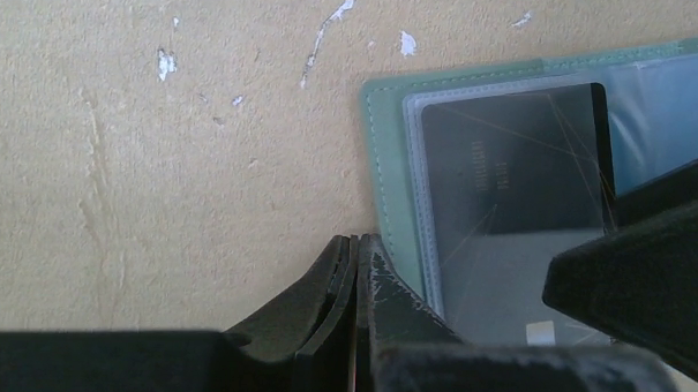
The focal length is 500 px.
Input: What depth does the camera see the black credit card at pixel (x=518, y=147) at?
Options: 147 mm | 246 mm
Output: 147 mm
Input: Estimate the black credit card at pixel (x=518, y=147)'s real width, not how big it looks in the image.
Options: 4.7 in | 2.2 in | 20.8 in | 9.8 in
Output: 2.2 in
